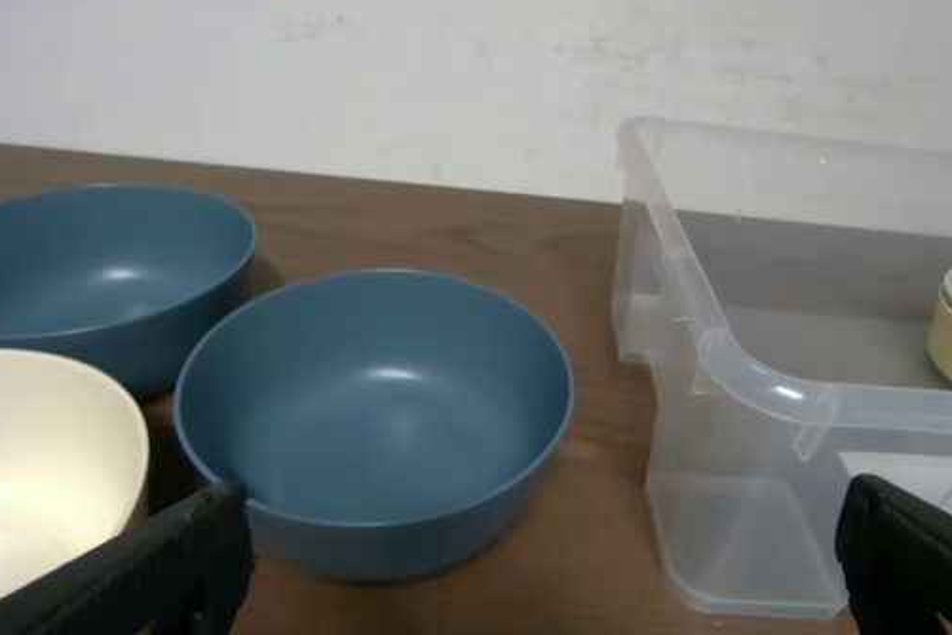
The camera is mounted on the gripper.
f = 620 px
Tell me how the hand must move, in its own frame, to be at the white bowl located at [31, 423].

Left: 21.1 centimetres; down: 8.9 centimetres; forward: 13.5 centimetres

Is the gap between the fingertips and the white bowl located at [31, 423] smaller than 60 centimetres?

Yep

